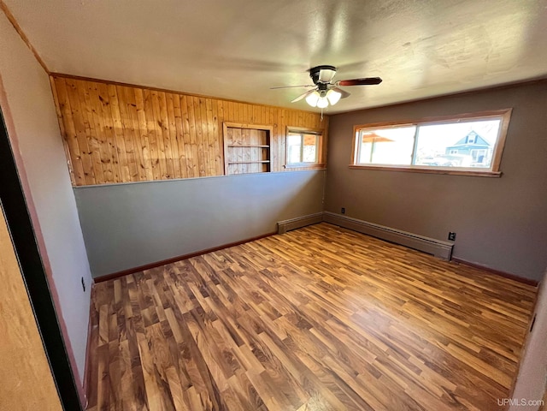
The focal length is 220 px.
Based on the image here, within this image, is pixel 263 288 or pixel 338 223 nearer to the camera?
pixel 263 288

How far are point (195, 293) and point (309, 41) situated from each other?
2.66 metres

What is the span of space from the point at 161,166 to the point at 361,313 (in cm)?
300

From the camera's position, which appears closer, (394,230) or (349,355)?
(349,355)

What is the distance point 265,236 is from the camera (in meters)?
4.23

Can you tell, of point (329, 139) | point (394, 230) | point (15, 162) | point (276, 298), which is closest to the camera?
point (15, 162)

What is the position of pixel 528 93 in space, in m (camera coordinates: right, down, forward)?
(2.91, -1.27, 2.48)

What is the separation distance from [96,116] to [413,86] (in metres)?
3.74

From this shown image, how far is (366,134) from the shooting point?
4.25 meters

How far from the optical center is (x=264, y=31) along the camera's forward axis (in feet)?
4.77

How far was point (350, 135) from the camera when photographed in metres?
4.39

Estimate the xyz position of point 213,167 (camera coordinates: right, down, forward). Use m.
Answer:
(-0.94, -0.59, 3.39)

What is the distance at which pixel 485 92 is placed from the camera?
2750 mm

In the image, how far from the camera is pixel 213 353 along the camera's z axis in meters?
1.76

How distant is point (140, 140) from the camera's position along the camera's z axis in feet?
9.00

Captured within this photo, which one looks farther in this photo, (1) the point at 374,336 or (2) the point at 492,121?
(2) the point at 492,121

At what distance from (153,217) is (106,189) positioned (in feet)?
2.09

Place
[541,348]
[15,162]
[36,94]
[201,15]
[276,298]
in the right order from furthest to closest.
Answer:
[276,298] > [36,94] > [201,15] > [15,162] > [541,348]

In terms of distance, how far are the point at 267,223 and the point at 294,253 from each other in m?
0.91

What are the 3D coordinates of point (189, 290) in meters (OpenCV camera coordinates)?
(-0.99, 1.00, 2.56)

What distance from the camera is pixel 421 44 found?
1.62m

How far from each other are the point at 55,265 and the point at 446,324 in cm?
314

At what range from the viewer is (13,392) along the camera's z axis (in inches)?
22.1
